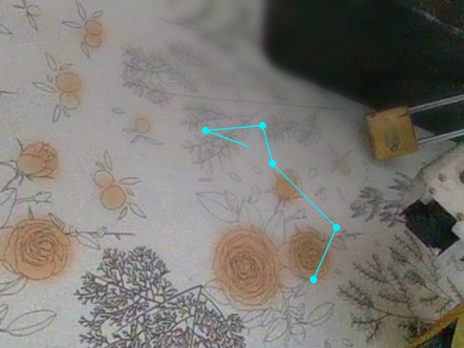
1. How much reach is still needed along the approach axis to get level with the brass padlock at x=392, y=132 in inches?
Around 9.3 in.
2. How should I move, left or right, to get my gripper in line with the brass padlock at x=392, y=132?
Right.
